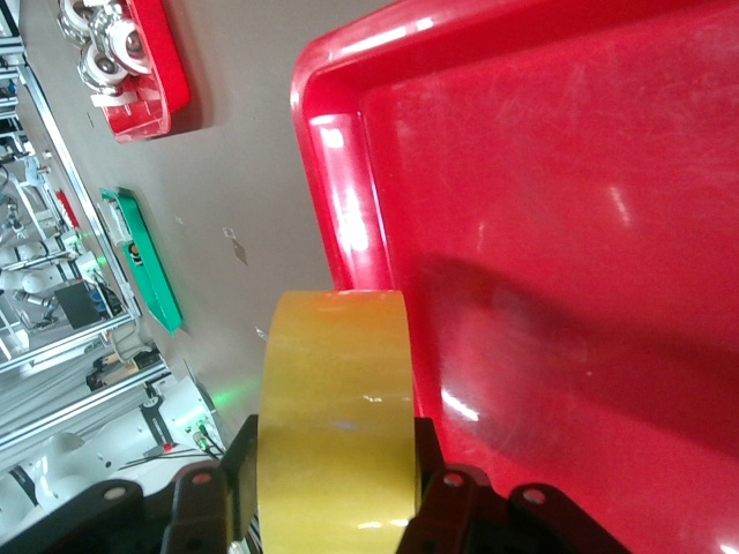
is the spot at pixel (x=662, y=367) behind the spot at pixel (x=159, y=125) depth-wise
No

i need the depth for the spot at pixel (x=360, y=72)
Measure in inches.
7.8 in

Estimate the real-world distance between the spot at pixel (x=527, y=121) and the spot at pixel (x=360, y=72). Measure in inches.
3.1 in

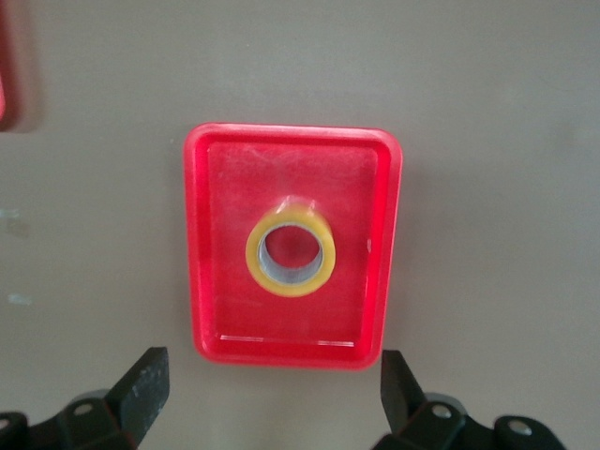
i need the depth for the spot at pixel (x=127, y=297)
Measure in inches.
20.9 in

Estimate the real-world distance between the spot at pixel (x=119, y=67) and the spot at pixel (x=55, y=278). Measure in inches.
12.5 in

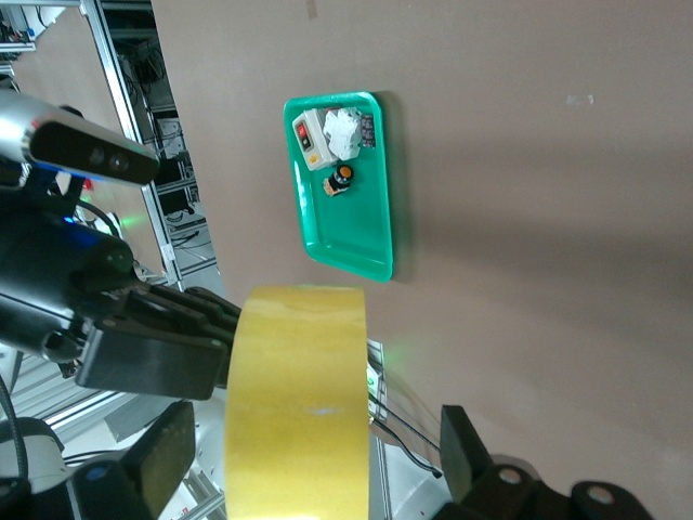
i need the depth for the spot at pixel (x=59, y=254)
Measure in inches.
8.3 in

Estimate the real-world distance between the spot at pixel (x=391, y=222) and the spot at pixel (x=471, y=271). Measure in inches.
6.8 in

